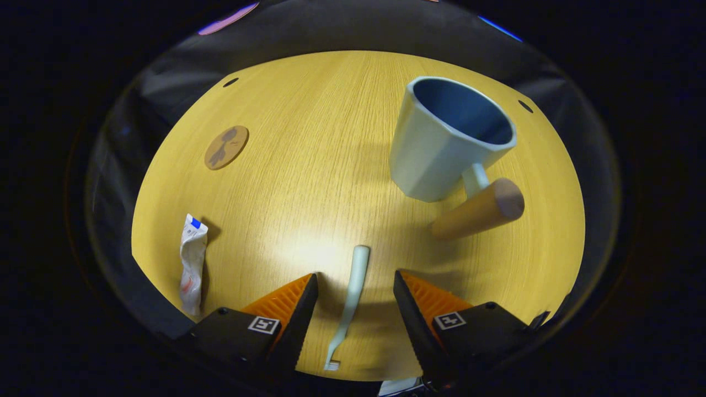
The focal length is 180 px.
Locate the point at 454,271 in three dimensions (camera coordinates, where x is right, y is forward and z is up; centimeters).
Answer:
(10.0, 14.2, -7.6)

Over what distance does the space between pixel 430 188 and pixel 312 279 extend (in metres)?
0.129

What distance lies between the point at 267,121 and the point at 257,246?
19.5cm

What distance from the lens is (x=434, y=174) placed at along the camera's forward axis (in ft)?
0.367

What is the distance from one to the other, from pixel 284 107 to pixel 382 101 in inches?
5.85

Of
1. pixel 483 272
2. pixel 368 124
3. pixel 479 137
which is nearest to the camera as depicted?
pixel 479 137

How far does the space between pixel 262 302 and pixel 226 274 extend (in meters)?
0.101

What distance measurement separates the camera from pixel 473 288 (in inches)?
5.25

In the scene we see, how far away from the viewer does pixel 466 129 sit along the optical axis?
0.122 meters

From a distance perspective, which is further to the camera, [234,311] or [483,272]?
[483,272]

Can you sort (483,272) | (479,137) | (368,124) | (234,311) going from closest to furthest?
(234,311) < (479,137) < (483,272) < (368,124)

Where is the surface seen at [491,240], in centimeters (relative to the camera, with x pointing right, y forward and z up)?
(15.3, 14.7, -4.7)

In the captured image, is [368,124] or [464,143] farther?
[368,124]

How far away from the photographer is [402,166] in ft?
0.449

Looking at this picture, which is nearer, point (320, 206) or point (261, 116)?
point (320, 206)

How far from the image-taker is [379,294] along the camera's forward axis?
0.458 ft

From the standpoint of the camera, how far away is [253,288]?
14.1 centimetres

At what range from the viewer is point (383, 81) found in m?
0.233

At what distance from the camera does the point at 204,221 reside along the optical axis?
0.164 meters

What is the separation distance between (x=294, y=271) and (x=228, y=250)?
0.278 feet

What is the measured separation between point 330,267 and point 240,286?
0.108 meters

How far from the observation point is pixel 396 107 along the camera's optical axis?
208mm

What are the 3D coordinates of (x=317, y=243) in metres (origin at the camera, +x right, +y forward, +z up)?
(-0.033, 0.156, -0.043)
